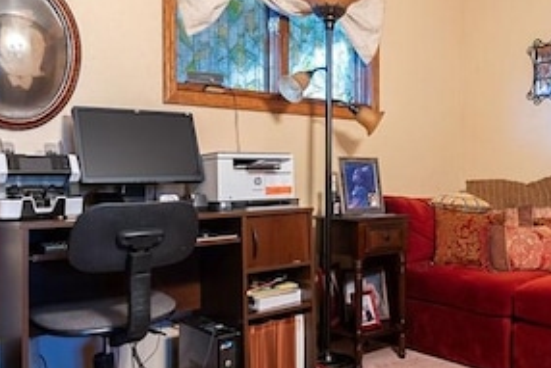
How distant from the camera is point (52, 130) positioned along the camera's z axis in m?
2.63

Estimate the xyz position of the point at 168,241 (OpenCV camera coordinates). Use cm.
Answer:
(-36, 20, 210)

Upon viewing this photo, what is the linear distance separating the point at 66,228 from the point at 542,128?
303 cm

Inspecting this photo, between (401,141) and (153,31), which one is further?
(401,141)

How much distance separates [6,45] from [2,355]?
121 cm

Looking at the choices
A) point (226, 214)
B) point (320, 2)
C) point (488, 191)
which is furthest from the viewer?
point (488, 191)

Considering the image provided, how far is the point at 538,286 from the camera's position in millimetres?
2655

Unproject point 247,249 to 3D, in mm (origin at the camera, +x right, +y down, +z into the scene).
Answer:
(-104, 284, 2558)

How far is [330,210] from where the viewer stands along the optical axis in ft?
10.1

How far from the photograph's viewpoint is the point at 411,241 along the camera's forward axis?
11.0 feet

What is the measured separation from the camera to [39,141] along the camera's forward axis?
8.52 feet

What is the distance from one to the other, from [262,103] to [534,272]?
1.78 m

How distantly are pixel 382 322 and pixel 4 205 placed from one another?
79.3 inches

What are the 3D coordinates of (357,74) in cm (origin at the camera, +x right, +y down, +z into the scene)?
(56, -73, 371)

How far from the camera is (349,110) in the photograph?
11.6ft

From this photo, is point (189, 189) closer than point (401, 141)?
Yes

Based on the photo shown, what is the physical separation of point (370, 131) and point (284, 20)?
833 mm

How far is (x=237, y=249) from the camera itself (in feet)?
8.47

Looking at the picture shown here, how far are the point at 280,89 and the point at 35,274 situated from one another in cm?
144

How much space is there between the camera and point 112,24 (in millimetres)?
2771

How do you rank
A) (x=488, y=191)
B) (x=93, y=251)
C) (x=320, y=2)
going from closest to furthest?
(x=93, y=251)
(x=320, y=2)
(x=488, y=191)

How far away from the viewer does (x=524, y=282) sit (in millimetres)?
2780

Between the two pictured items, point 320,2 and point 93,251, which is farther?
point 320,2
